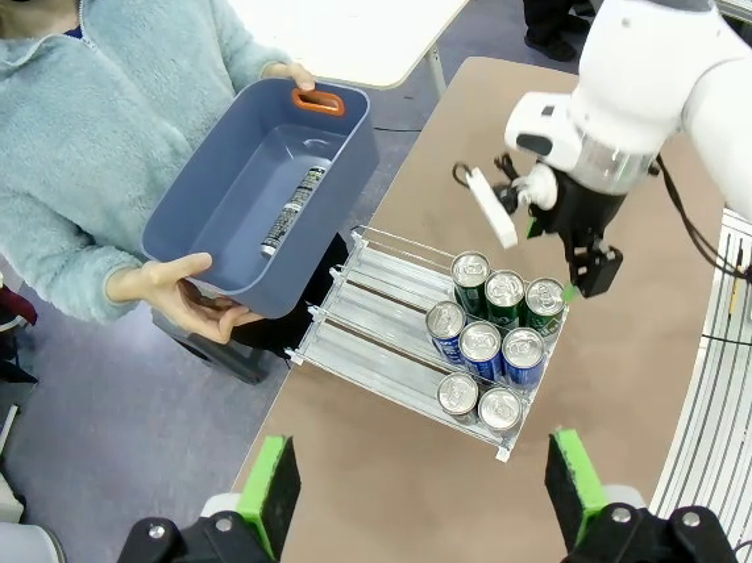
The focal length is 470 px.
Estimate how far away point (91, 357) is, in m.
1.94
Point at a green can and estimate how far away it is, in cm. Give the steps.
Location: (545, 293)
Edge pixels: (526, 307), (564, 309)
Size in the image = sqrt((564 - 526)**2 + (309 - 307)**2) = 38 px
Real size ~ 4.8 cm
Depth = focal length * real size / size in the image = 470 * 4.8 / 38 = 59.4 cm
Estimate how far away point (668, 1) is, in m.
0.24
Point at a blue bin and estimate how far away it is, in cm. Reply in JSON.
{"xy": [220, 208], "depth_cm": 60.0}
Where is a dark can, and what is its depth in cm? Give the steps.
Location: (481, 337)
Edge pixels: (461, 353), (499, 350)
Size in the image = sqrt((499 - 461)**2 + (353 - 350)**2) = 38 px
Real size ~ 4.6 cm
Depth = focal length * real size / size in the image = 470 * 4.6 / 38 = 56.9 cm
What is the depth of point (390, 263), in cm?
79.2
